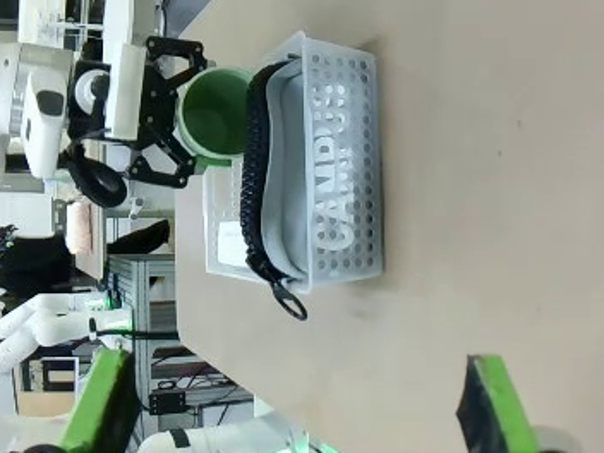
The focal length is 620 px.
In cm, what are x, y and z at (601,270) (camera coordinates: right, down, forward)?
(16.7, 2.7, 31.7)

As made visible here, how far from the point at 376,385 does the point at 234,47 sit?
536 millimetres

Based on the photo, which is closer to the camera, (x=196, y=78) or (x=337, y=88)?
(x=337, y=88)

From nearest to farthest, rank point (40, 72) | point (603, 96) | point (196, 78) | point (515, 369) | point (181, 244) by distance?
point (603, 96), point (515, 369), point (40, 72), point (196, 78), point (181, 244)

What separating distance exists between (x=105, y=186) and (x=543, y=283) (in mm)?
407

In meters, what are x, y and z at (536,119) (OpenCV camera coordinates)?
(0.145, -0.064, 0.358)

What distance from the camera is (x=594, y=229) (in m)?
0.32

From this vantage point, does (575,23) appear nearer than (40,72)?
Yes

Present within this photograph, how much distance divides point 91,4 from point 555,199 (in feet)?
12.95

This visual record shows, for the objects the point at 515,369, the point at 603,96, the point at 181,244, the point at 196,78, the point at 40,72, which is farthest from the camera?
the point at 181,244

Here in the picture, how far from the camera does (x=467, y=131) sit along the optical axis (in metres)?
0.42

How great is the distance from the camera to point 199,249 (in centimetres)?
102.6

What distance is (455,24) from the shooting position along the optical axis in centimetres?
42.3

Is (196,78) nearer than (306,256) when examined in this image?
No

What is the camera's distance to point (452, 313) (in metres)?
0.44

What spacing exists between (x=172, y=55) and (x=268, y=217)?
0.21m

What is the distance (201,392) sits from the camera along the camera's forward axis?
2274 millimetres

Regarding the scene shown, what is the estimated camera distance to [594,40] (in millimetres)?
312

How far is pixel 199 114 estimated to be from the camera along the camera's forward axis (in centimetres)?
58.5

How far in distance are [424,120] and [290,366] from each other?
35.6 centimetres

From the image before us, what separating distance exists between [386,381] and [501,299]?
0.16 metres

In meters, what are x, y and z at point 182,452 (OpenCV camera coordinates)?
(-0.187, 0.366, 0.941)

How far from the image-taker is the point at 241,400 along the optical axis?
2278 millimetres
